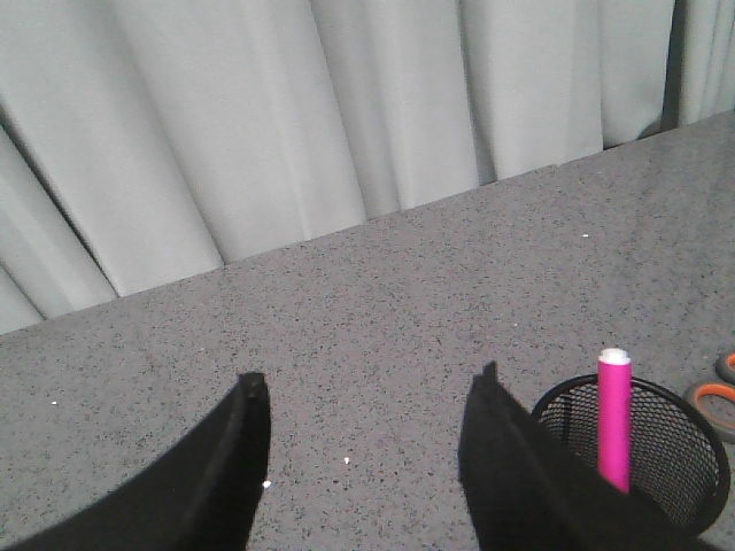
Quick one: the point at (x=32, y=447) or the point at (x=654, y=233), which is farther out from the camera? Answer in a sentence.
Looking at the point at (x=654, y=233) and the point at (x=32, y=447), the one further back is the point at (x=654, y=233).

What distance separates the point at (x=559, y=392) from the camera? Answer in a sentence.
The photo places the point at (x=559, y=392) at a depth of 30.0 centimeters.

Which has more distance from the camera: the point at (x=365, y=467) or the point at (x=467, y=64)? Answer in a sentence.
In terms of distance to the camera, between the point at (x=467, y=64) and the point at (x=365, y=467) the larger belongs to the point at (x=467, y=64).

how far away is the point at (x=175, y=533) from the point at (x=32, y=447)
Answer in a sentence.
The point at (x=32, y=447) and the point at (x=175, y=533) sit about 46.4 centimeters from each other.

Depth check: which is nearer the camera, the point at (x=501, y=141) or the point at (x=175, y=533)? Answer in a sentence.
The nearer to the camera, of the point at (x=501, y=141) and the point at (x=175, y=533), is the point at (x=175, y=533).

